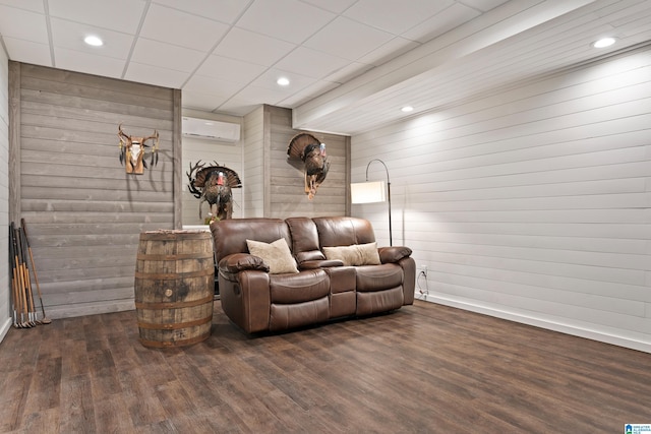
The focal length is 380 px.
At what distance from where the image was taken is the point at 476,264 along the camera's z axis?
4.32 meters

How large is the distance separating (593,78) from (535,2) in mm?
1160

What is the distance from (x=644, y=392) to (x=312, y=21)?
3.45 meters

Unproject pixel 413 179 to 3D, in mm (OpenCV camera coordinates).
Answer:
(1184, -507, 5168)

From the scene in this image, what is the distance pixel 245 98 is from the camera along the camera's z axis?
5.15 m

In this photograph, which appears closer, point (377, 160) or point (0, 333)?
point (0, 333)

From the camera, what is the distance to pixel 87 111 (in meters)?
4.31

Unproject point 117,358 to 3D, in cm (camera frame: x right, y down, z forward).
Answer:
(-158, 107, 291)

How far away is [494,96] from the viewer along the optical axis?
4.18 meters

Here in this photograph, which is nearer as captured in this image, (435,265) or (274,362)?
(274,362)

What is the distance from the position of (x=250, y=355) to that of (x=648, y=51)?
394cm

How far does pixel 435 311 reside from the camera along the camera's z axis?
4.37 meters

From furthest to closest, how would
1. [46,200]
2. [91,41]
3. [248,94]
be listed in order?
[248,94] → [46,200] → [91,41]

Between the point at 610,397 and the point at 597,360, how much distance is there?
0.69 meters

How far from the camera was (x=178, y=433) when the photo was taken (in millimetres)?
1883

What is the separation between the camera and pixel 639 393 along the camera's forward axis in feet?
7.51

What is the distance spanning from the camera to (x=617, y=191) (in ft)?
10.5

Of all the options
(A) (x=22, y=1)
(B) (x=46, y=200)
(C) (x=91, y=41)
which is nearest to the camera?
(A) (x=22, y=1)

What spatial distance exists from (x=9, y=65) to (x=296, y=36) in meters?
3.00

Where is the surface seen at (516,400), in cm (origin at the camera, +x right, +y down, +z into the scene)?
(109, 105, 220)

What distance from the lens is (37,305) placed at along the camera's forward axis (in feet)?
13.2

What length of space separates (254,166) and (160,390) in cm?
387

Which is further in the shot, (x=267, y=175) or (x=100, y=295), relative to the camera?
(x=267, y=175)
